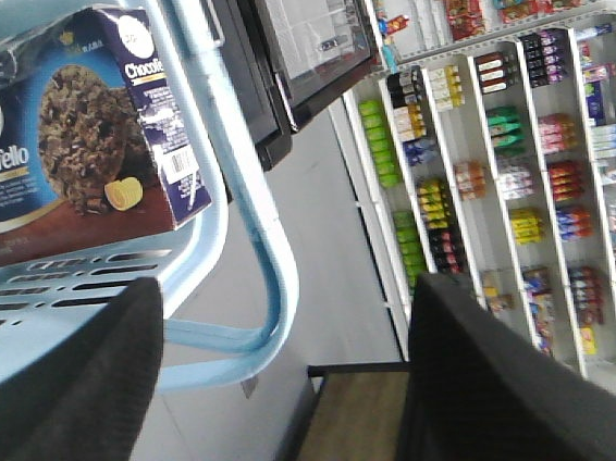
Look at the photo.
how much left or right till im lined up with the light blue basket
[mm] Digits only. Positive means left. 148
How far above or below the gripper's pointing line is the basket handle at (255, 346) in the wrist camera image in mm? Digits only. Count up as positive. -60
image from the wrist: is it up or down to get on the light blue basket down
